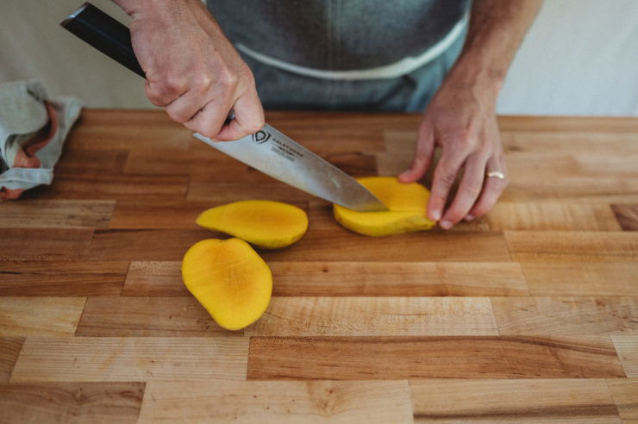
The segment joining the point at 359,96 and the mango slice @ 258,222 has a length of 28 cm.
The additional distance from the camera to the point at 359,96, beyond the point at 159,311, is 24 cm.
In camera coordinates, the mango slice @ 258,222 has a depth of 62 cm.
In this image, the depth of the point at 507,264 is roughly 63 cm.
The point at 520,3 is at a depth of 72 cm.
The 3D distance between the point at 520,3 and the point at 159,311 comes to 53 cm.
